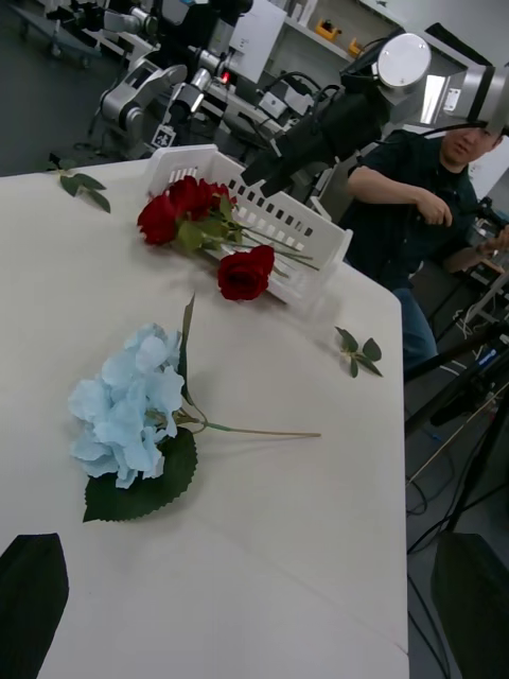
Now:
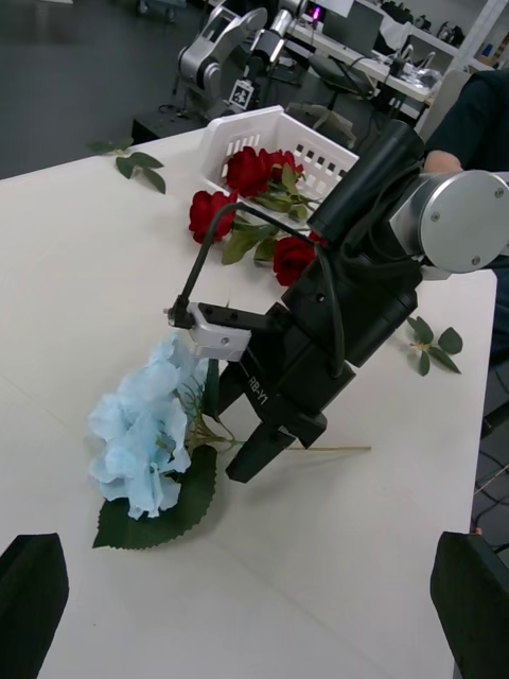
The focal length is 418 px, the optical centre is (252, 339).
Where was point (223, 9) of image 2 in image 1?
[145, 60]
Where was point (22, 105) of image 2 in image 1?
out of view
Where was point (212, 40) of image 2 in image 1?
[135, 87]
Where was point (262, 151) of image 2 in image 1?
[202, 180]
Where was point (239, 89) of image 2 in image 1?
[161, 133]
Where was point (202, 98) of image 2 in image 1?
[123, 138]
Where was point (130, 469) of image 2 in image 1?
[121, 439]
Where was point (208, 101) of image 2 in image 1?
[129, 142]
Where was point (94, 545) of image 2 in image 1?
[85, 520]
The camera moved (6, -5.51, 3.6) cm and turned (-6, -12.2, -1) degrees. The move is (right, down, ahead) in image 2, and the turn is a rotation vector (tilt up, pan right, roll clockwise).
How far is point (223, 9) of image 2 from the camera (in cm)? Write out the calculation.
Match in image 1: (145, 60)
Lens distortion: too large to triangulate
Estimated depth ≈ 186.5 cm
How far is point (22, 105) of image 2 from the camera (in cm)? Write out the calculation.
Match in image 1: out of view, so can't triangulate
Estimated depth ≈ 233.3 cm
